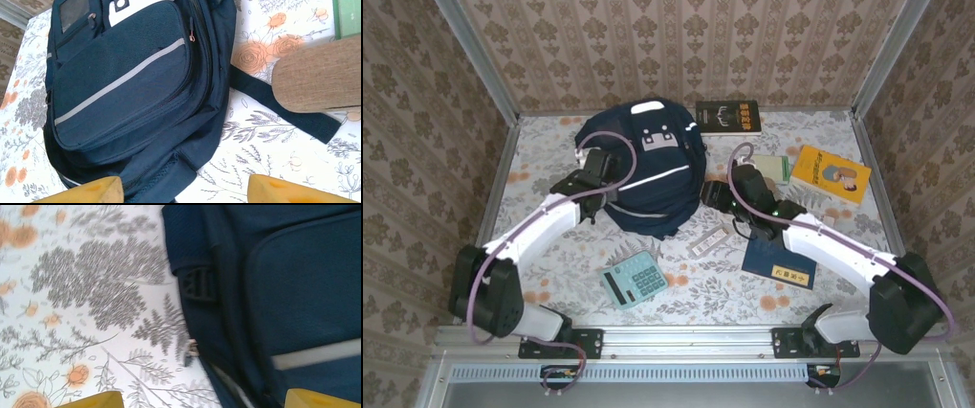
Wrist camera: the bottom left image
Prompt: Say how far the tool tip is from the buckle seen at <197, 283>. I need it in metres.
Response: 0.132 metres

